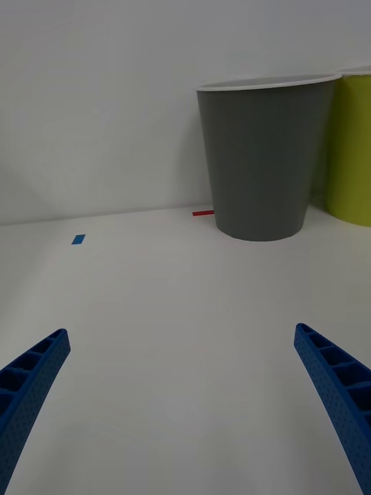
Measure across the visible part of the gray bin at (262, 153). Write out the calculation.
Actual span: about 28.1 cm
Edge pixels: (267, 78), (283, 237)
Apparent span = sqrt((283 - 267)^2 + (237 - 78)^2) = 160 px
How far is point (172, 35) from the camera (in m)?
0.495
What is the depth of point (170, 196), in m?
0.636
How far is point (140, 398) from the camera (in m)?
0.272
